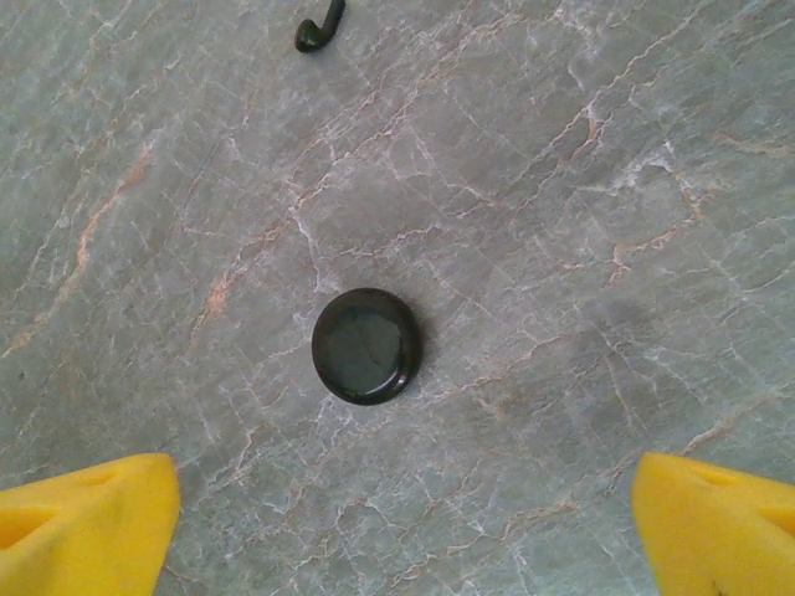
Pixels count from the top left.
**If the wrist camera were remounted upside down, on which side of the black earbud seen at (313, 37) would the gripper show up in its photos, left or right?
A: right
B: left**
B

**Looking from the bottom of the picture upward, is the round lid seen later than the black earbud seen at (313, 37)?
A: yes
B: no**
B

